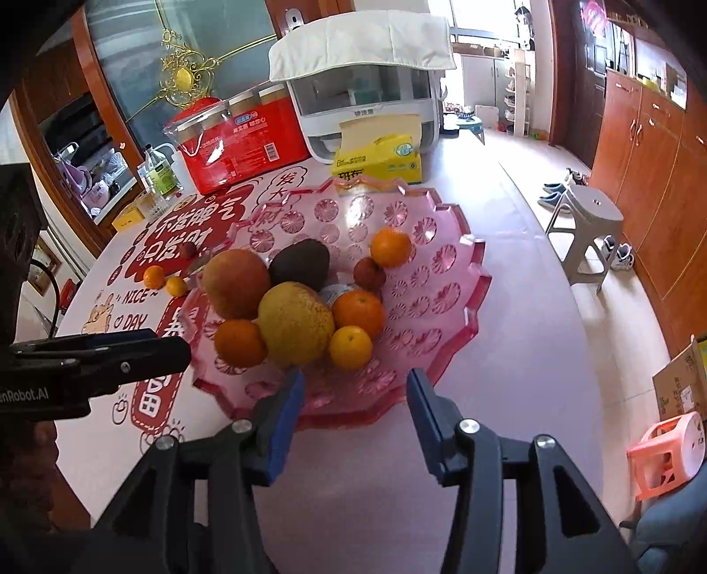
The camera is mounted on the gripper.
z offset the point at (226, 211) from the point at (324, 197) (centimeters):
16.2
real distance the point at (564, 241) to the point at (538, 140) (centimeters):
185.5
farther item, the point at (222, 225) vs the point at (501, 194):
point at (222, 225)
